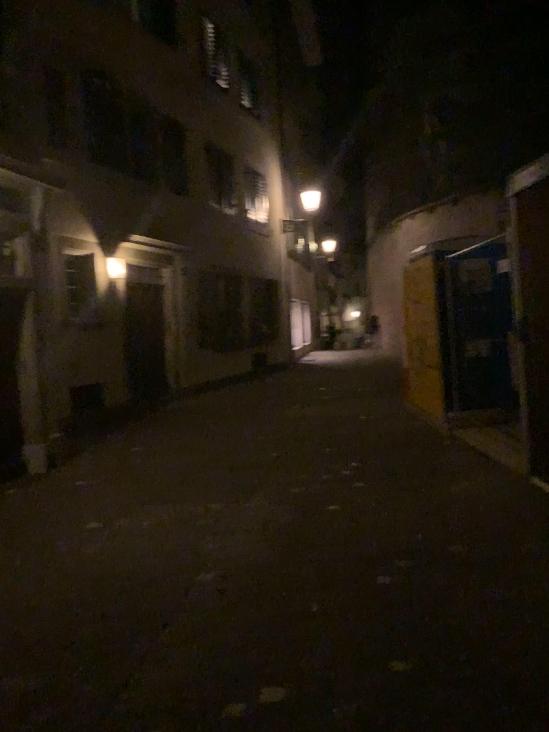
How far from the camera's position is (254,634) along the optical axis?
299cm

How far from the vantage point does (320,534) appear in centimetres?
423

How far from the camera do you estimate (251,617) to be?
3.16m

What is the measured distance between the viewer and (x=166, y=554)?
13.3 ft

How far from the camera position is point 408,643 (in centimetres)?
281

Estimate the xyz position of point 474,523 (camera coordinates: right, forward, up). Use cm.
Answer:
(139, 422, -114)

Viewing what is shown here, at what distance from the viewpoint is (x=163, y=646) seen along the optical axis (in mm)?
2951

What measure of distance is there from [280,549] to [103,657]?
4.73 ft

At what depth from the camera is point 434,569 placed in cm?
355

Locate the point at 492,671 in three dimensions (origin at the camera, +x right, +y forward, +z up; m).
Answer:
(0.91, 2.54, -1.31)

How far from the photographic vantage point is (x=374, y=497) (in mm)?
4977

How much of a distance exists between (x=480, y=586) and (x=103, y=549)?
2431 mm

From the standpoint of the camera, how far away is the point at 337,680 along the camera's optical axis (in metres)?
2.57

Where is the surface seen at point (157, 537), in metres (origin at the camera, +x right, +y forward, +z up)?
(-0.82, 4.35, -1.28)
